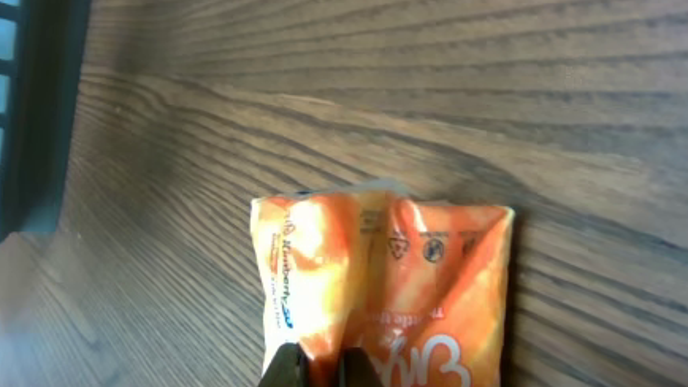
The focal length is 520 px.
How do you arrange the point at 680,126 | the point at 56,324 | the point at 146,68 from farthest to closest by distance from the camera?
the point at 56,324, the point at 146,68, the point at 680,126

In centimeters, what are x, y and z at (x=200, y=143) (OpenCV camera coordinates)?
(-6.4, -2.2, 22.9)

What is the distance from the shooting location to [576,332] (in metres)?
0.10

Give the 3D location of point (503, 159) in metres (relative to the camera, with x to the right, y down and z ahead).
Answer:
(0.036, -0.008, 0.119)

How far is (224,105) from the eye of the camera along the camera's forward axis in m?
0.21

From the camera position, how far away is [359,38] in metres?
0.16

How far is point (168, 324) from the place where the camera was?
240mm

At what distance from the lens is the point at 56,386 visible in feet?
1.24

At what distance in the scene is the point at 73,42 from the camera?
37.3 centimetres

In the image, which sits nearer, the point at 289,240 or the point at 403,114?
the point at 289,240

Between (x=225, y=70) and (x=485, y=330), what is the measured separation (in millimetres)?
155

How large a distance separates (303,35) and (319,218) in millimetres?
104

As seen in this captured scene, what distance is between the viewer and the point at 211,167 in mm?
220

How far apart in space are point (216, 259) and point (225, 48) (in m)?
0.09

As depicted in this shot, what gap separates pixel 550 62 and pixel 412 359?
70 millimetres

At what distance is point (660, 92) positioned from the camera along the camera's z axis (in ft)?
0.32

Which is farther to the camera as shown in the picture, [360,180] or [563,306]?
[360,180]

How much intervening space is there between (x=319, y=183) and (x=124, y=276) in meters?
0.17

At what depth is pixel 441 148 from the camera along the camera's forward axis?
0.13 meters

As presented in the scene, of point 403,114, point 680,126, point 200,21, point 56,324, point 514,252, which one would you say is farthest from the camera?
point 56,324

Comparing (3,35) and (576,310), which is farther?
(3,35)

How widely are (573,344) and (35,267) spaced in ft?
1.54

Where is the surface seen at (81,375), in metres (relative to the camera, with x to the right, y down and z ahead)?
(-0.173, 0.120, 0.334)
